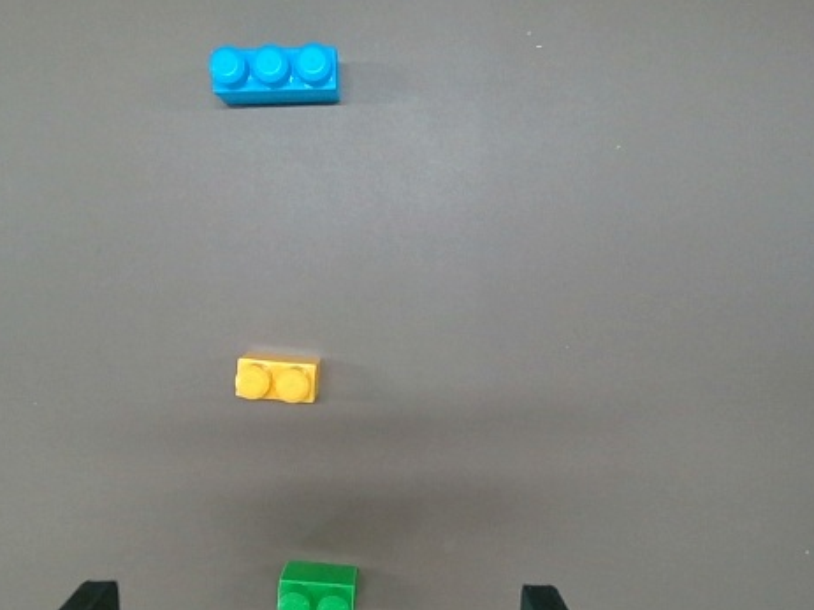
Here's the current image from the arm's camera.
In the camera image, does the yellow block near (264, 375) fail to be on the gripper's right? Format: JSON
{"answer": "yes"}
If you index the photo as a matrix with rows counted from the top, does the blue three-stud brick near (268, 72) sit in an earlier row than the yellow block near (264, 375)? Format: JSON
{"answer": "yes"}
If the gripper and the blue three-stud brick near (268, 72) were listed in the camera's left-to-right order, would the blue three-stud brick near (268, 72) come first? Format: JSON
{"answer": "yes"}
